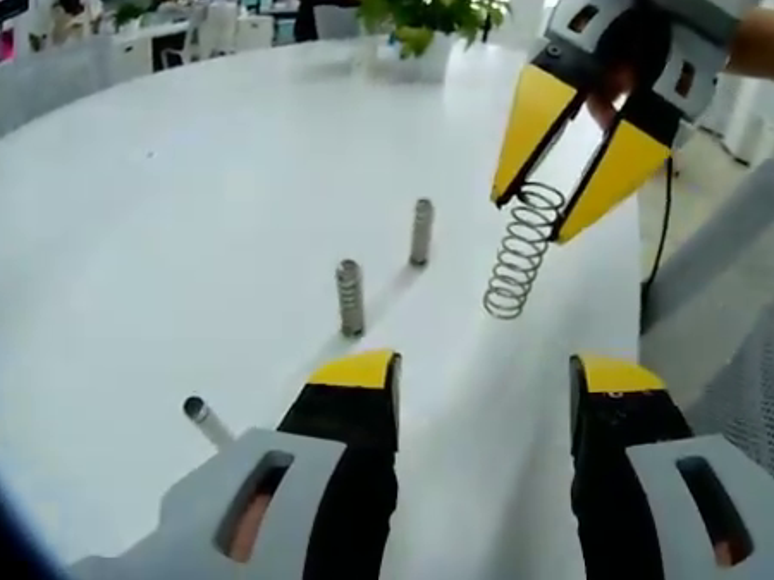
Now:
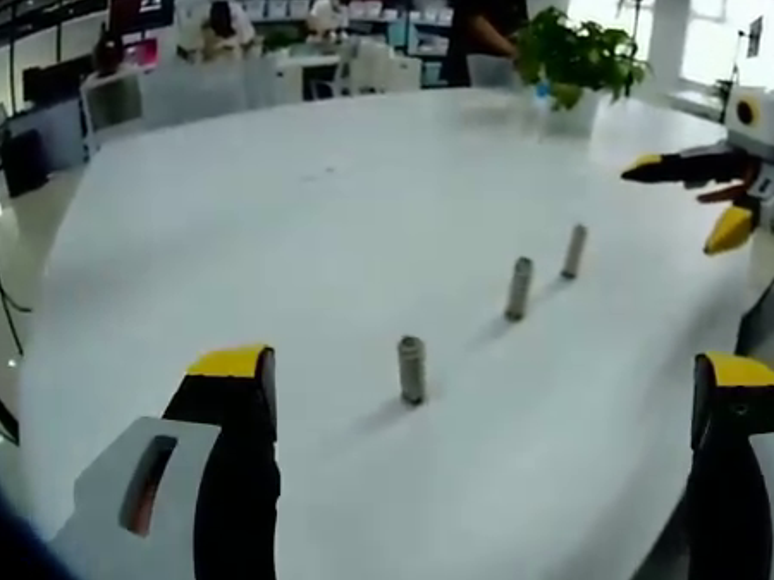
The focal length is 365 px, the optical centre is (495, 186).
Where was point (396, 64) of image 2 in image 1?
[247, 24]
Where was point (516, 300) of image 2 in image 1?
[350, 315]
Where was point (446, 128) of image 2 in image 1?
[284, 87]
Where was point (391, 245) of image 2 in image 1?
[207, 247]
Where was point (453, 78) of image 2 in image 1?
[302, 33]
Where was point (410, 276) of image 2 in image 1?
[228, 289]
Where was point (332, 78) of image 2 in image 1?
[182, 46]
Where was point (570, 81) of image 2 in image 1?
[420, 25]
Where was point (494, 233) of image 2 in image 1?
[327, 213]
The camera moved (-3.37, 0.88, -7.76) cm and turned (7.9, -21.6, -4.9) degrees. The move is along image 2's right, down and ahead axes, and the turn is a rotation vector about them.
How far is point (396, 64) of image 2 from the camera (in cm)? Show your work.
Match in image 1: (247, 24)
Lens distortion: too large to triangulate
Depth by eye: about 302.0 cm
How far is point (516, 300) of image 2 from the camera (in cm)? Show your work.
Match in image 1: (350, 315)
Lens distortion: too large to triangulate
Depth by eye: about 28.4 cm
